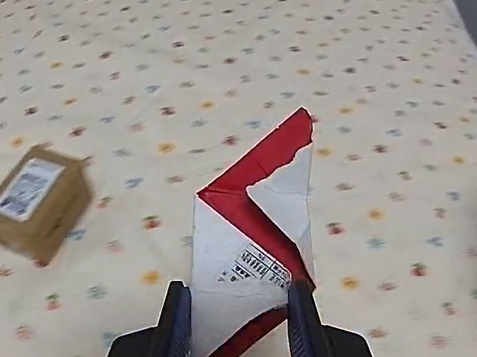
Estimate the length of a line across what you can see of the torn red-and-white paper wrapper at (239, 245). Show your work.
True span ~ 3.4 cm
Edges: (193, 245), (310, 245)
Apparent span = 310 - 193 = 117 px
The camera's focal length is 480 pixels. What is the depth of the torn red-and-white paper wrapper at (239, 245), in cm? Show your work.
Depth = focal length * true span / apparent span = 480 * 3.4 / 117 = 13.9 cm
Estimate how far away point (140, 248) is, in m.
0.218
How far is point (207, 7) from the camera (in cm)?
40.6
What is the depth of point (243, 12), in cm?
40.5
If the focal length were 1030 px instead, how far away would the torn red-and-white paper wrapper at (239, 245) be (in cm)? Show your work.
Depth = focal length * true span / apparent span = 1030 * 3.4 / 117 = 29.9 cm
